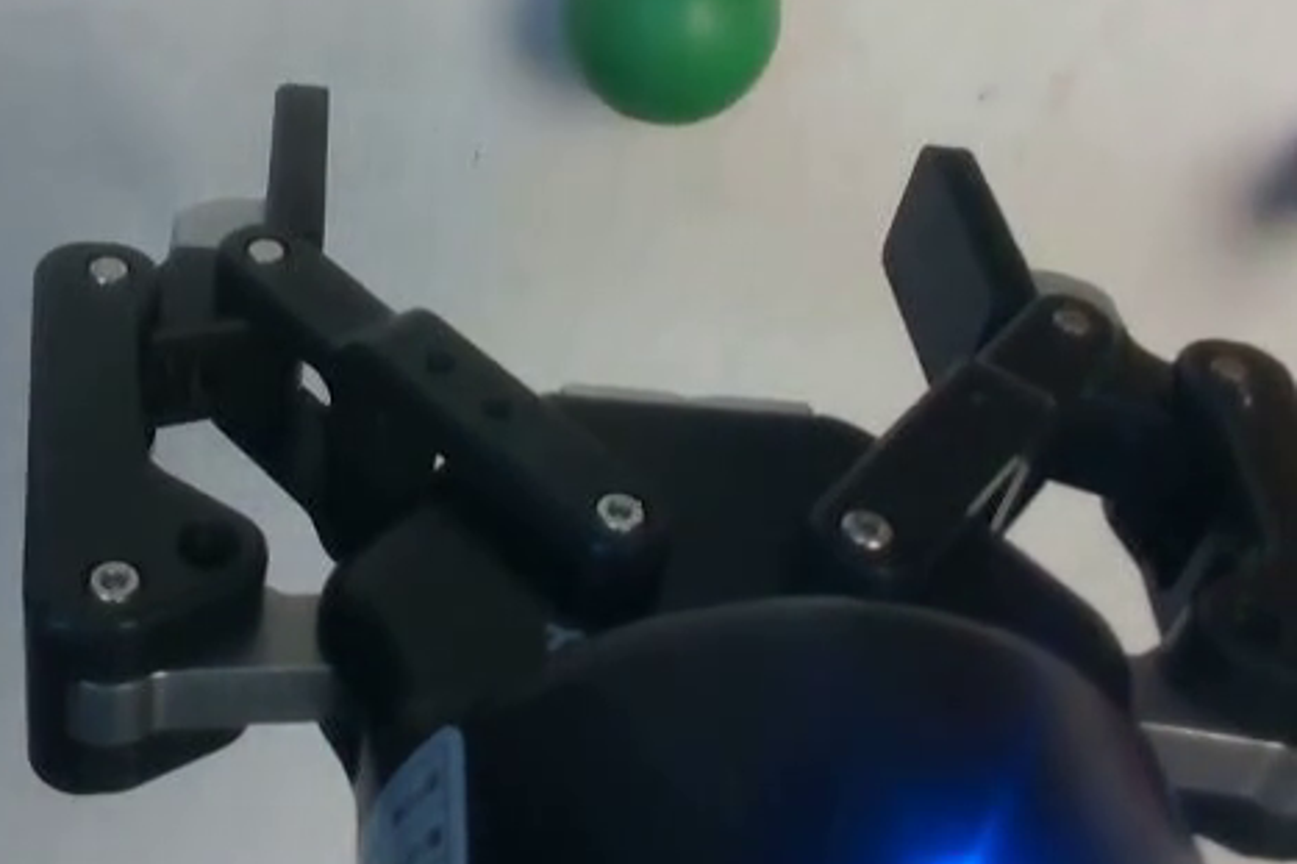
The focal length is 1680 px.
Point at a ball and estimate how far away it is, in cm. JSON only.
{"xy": [673, 6], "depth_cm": 32.2}
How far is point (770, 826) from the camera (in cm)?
10.7
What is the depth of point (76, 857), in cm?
50.3
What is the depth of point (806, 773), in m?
0.110
